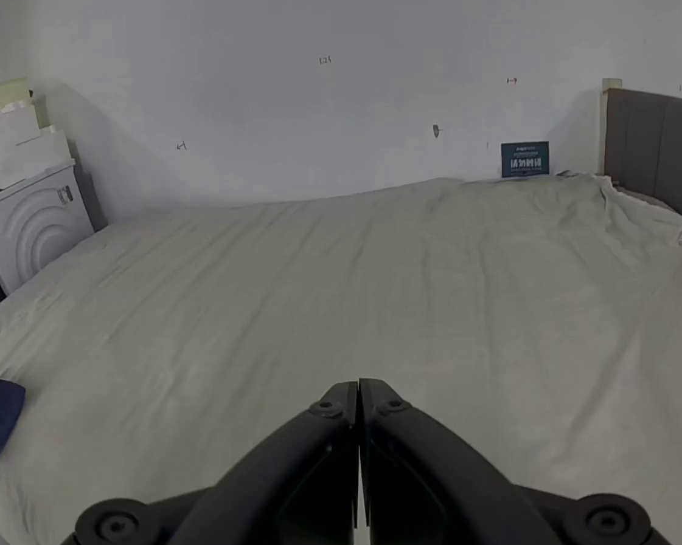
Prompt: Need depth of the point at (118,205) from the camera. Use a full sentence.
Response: The estimated depth of the point at (118,205) from the camera is 1.45m.

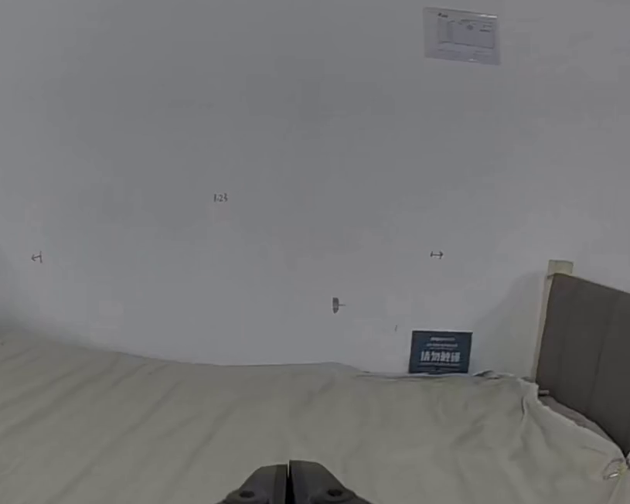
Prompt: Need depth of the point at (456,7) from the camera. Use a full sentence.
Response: The estimated depth of the point at (456,7) from the camera is 1.13m.

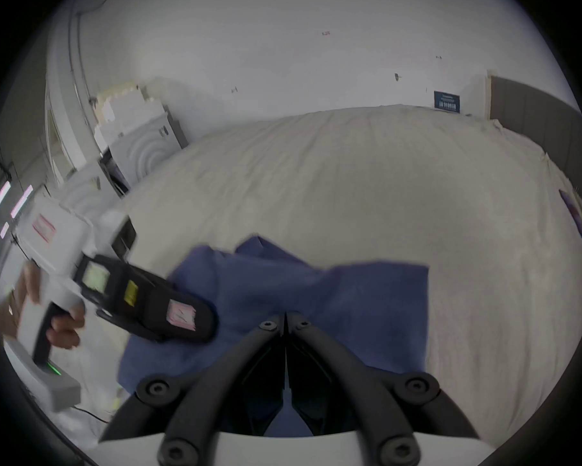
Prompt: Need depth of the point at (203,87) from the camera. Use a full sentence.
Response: The estimated depth of the point at (203,87) from the camera is 0.92m.

